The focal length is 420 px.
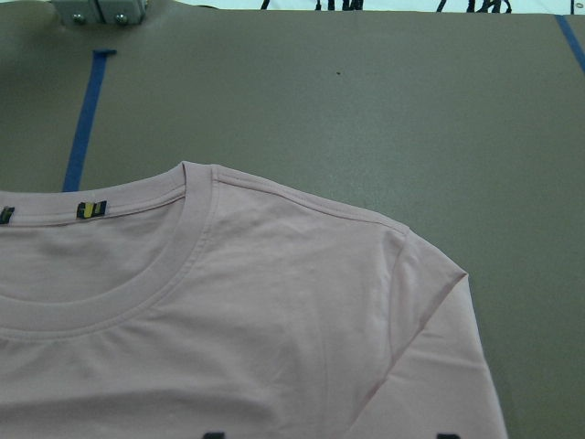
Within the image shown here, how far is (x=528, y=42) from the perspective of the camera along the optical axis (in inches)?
14.67

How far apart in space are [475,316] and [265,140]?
0.587 ft

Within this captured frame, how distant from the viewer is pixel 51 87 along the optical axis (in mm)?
315

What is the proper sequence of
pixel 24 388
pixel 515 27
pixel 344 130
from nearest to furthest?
1. pixel 24 388
2. pixel 344 130
3. pixel 515 27

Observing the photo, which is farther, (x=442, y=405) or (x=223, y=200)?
(x=223, y=200)

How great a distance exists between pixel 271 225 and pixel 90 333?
0.119 metres

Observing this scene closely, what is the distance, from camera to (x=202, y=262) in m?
0.254

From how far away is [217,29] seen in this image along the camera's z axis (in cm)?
35.6

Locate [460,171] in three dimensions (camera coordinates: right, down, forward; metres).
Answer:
(0.118, -0.033, 0.299)

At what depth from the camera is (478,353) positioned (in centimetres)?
23.7

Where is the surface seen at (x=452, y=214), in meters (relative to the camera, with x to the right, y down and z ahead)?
(0.105, -0.002, 0.282)

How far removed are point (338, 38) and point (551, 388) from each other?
0.296m

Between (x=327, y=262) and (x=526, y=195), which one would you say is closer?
(x=327, y=262)

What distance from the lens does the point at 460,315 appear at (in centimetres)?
24.7

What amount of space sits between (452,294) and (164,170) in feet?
0.658

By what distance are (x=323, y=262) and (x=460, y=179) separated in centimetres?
11.8

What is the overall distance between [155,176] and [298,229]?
0.102 metres

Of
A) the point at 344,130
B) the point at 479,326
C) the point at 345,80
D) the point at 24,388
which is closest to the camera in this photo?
the point at 24,388

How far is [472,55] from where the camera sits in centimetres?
36.0

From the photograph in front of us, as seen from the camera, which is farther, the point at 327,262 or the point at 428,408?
the point at 327,262

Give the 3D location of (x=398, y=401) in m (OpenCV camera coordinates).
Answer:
(0.055, 0.096, 0.222)

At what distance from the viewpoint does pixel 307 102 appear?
1.057ft

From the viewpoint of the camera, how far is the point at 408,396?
224mm
